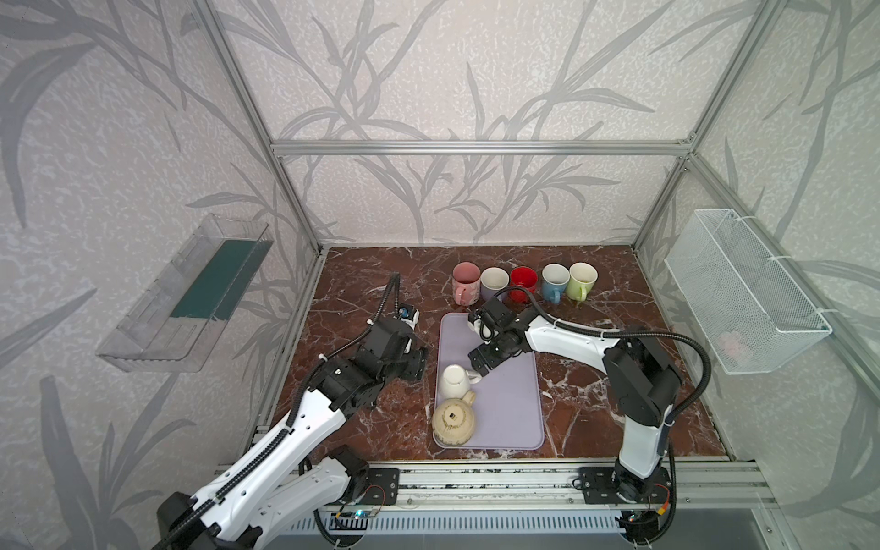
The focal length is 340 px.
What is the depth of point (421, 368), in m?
0.687
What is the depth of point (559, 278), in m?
1.035
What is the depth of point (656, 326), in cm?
102.6
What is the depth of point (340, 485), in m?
0.617
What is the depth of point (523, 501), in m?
0.741
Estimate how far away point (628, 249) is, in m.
1.251
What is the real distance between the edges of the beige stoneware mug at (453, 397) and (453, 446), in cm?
10.4
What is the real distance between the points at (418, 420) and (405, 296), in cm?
39.5
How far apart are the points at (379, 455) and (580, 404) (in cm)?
51.7
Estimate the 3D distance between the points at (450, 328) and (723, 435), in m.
0.774
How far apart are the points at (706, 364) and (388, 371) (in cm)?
49.0
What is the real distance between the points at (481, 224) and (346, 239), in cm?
50.7
